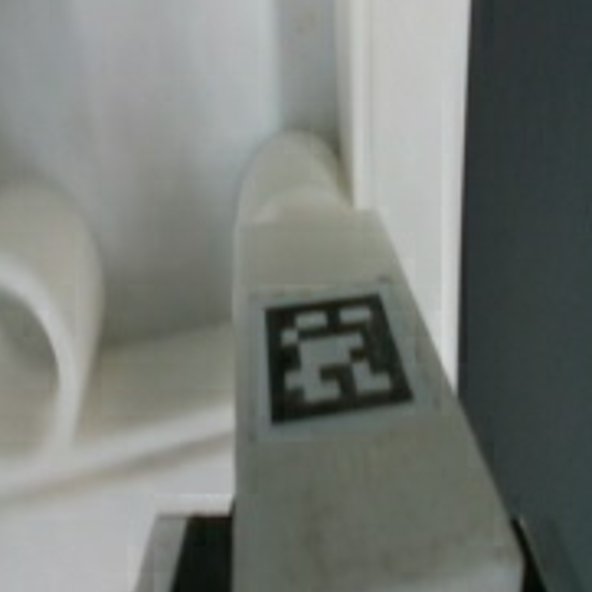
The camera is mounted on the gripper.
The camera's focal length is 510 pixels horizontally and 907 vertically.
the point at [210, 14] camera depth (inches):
5
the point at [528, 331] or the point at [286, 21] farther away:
point at [528, 331]
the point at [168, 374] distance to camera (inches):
5
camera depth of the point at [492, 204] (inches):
6
